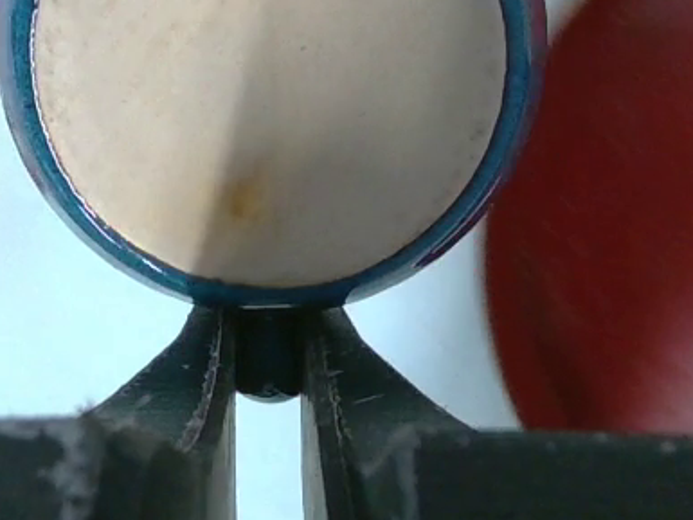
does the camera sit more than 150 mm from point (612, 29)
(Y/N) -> Y
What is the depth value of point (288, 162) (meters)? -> ~0.096 m
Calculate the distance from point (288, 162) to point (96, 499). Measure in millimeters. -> ~63 mm
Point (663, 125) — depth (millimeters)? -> ~278 mm
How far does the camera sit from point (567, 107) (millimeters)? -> ~290 mm
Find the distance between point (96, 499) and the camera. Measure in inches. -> ~1.6 in
